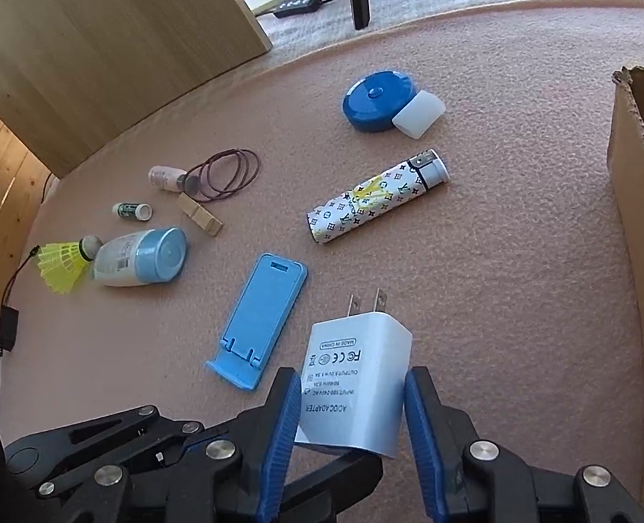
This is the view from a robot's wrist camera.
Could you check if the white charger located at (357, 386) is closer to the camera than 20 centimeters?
yes
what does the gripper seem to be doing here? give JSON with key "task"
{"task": "picking up or holding a white power adapter"}
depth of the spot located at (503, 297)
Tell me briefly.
I'd say 15.5 centimeters.
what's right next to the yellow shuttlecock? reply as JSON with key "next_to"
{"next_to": "small bottle with a blue cap"}
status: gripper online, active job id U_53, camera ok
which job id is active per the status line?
The active job id is U_53.
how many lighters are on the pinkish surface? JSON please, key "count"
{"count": 1}
